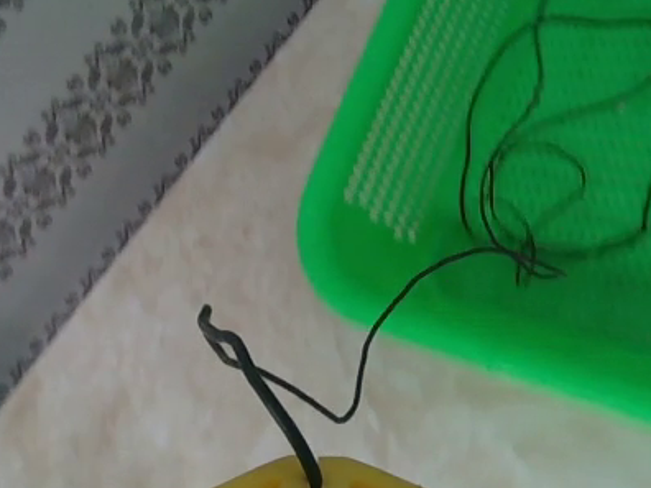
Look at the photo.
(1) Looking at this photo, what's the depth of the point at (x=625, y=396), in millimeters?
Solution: That's 239 millimeters.
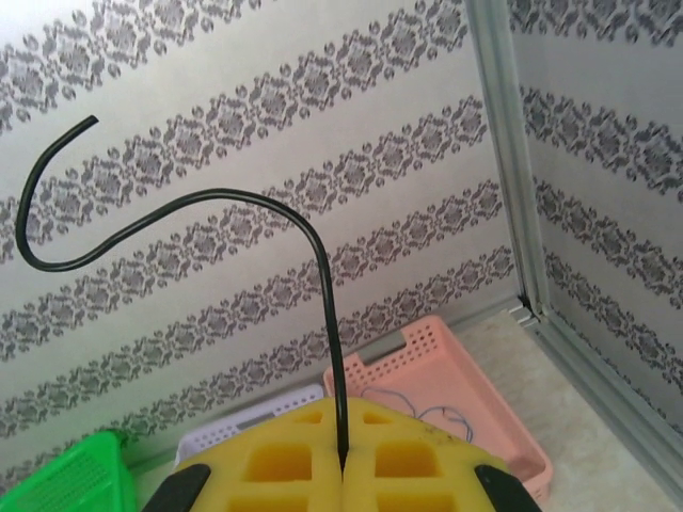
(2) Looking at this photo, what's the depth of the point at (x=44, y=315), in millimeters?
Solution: That's 613 millimeters.
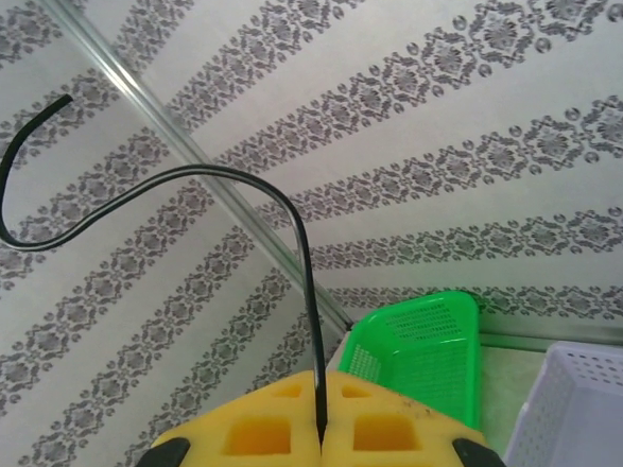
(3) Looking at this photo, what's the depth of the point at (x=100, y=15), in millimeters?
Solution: That's 725 millimeters.
